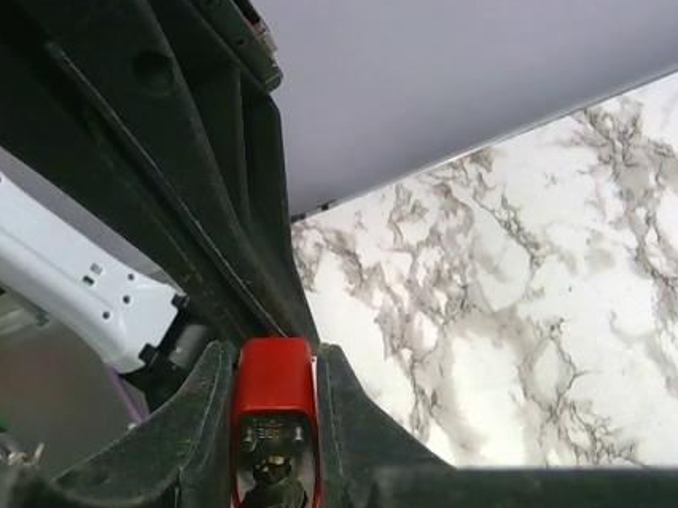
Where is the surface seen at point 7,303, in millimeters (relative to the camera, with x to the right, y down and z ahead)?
(-448, 66, 816)

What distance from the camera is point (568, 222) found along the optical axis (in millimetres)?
587

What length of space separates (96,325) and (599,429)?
36.2 centimetres

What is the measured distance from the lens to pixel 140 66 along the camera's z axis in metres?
0.127

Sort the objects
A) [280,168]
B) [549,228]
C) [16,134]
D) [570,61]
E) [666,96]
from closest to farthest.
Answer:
[16,134], [280,168], [549,228], [666,96], [570,61]

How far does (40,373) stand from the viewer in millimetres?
702

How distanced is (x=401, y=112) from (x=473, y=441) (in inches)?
15.23

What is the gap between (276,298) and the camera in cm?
15.2

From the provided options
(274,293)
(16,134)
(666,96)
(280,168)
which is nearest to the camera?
(16,134)

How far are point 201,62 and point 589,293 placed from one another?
0.449 meters

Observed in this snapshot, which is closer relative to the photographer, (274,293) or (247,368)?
(247,368)

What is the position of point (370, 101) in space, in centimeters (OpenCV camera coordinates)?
(3.3, -16.8, 69.9)

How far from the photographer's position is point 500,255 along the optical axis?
589mm

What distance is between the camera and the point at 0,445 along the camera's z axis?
0.620 metres

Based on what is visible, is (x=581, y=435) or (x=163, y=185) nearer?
(x=163, y=185)

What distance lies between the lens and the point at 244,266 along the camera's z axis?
5.79 inches

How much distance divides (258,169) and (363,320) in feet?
1.392

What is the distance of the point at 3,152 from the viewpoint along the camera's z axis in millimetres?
670

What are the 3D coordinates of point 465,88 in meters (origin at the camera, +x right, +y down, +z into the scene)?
(0.140, -0.183, 0.708)

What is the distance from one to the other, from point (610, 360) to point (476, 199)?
0.741ft

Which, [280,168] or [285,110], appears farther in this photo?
[285,110]

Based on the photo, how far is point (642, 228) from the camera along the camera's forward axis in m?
0.555

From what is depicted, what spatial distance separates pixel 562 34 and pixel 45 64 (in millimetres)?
667
